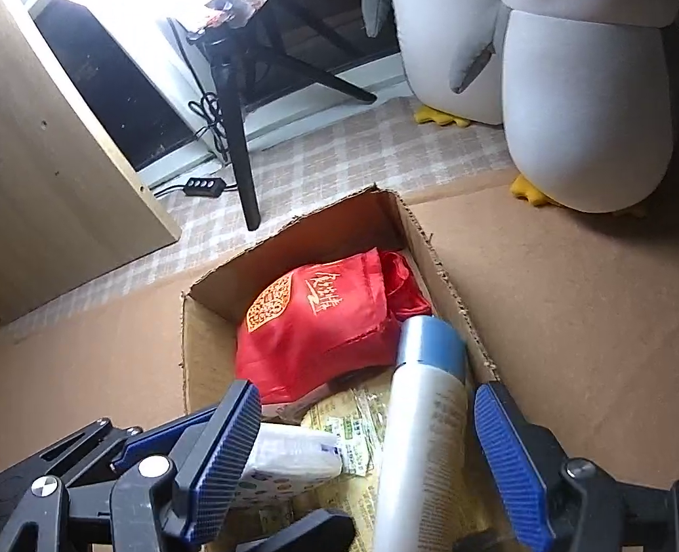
The brown mat seen at [626, 352] lies at roughly 7.7 inches from the camera.
Relative to the camera, the spot at pixel [133, 190] sits at a depth of 15.4 inches.
From the lens, the tripod seen at [239, 134] is about 13.8 inches away.
From the red bag seen at [325, 332] to the tripod seen at [239, 134] it is 8.9 inches.
The small white pack seen at [292, 457] appears at a camera distance of 6.8 inches.
From the camera, the box seen at [197, 352] is more distant than the red bag seen at [325, 332] by 2.1 inches.
From the viewpoint of this photo, the spot at pixel [355, 298] is 8.4 inches away.
Of the spot at pixel [167, 118] and the spot at pixel [550, 130], nearest the camera position is the spot at pixel [550, 130].
